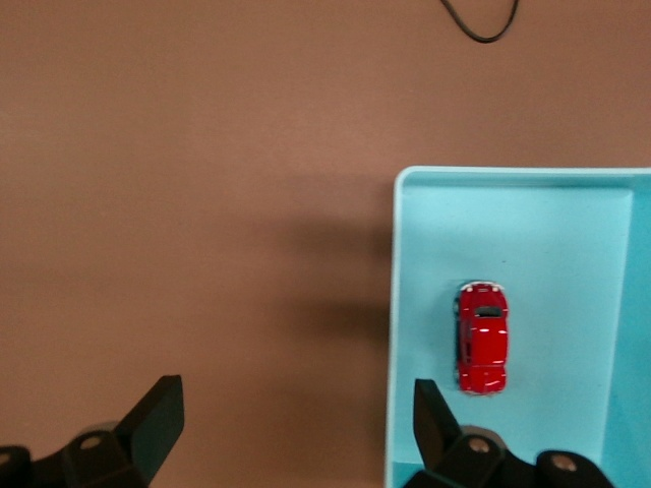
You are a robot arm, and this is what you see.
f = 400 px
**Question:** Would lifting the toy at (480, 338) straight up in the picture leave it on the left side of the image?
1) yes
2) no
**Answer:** 2

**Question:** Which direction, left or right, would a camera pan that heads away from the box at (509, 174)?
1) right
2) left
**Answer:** 2

